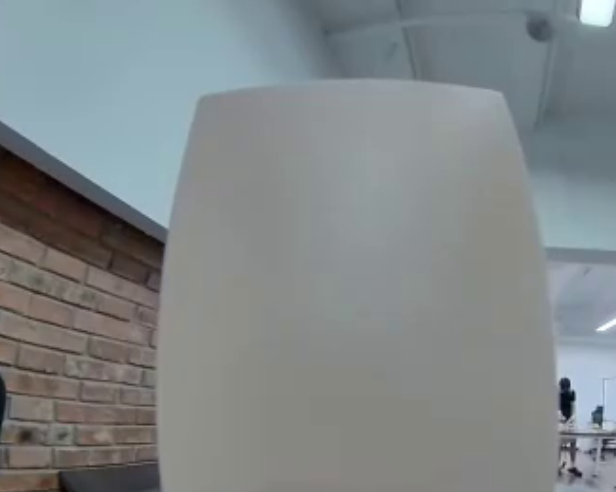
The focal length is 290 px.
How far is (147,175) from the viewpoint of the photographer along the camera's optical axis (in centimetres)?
75.4

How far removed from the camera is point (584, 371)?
3705 mm

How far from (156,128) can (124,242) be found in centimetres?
32.3

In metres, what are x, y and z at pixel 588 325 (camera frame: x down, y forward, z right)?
(1.249, 3.941, 5.600)

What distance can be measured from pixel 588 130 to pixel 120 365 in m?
3.33

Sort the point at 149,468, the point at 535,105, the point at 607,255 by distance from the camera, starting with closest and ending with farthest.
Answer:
the point at 149,468 → the point at 607,255 → the point at 535,105

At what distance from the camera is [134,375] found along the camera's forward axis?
29.44 inches

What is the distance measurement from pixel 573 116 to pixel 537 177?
880mm

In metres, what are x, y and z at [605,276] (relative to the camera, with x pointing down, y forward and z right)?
(0.151, 3.305, 4.934)

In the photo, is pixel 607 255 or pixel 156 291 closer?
pixel 156 291

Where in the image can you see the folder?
(362, 359)

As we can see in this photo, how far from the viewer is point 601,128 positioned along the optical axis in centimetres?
171.7

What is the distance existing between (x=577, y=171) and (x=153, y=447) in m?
2.99

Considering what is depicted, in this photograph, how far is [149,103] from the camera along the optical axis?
0.77m

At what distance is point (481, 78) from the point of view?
1903mm

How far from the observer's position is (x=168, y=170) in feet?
2.67

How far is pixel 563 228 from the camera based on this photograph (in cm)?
153.7

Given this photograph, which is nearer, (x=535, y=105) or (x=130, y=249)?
(x=130, y=249)
